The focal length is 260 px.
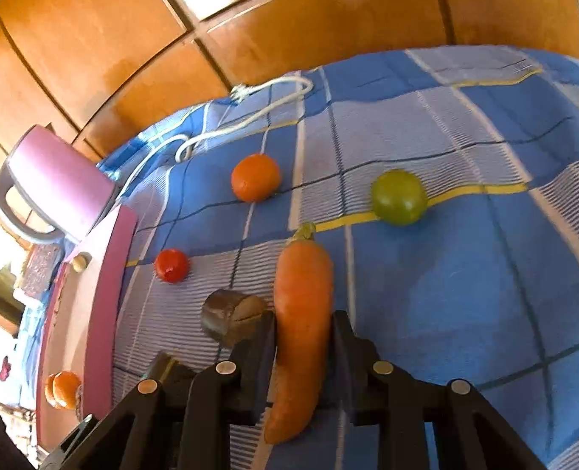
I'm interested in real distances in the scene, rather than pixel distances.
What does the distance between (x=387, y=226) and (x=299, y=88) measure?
10.03 inches

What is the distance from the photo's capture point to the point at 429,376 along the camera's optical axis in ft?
0.288

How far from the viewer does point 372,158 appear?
18.8 cm

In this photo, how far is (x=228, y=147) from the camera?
0.285 m

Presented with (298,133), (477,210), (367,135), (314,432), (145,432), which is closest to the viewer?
(145,432)

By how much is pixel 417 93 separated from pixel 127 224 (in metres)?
0.358

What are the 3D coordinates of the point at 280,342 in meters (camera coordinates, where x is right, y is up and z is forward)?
(-0.004, -0.046, 0.105)

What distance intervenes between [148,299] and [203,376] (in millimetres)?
162

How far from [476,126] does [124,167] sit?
62.0 centimetres

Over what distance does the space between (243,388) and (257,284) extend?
0.095 meters

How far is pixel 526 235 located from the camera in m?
0.100

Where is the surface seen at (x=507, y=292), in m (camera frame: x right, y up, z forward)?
(0.105, -0.026, 0.091)

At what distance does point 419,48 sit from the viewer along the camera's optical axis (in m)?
0.280

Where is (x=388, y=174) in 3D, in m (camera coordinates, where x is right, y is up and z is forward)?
(0.055, 0.035, 0.138)

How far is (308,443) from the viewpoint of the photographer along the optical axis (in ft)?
0.286

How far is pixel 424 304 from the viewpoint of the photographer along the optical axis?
0.360 ft

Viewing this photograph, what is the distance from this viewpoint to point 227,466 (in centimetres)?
4.3

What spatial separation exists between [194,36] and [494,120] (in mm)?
441

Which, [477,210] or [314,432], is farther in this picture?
[477,210]

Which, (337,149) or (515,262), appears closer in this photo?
(515,262)

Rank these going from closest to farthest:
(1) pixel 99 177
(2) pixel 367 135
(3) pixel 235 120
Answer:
1. (2) pixel 367 135
2. (3) pixel 235 120
3. (1) pixel 99 177

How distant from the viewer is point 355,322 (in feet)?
0.398
